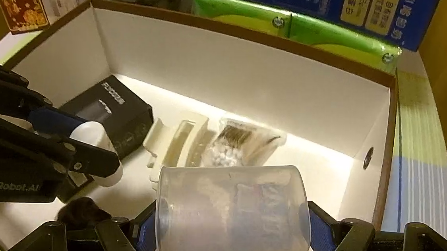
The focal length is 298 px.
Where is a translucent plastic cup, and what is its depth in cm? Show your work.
Location: (231, 214)
Edges: (156, 216), (308, 214)
Span in pixels = sqrt((308 - 156)^2 + (216 - 214)^2) = 152 px
Actual span: about 6.4 cm
Depth = focal length * actual span / span in pixels = 298 * 6.4 / 152 = 12.5 cm
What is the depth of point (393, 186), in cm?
28.7
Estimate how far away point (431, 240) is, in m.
0.072
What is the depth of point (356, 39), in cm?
29.5
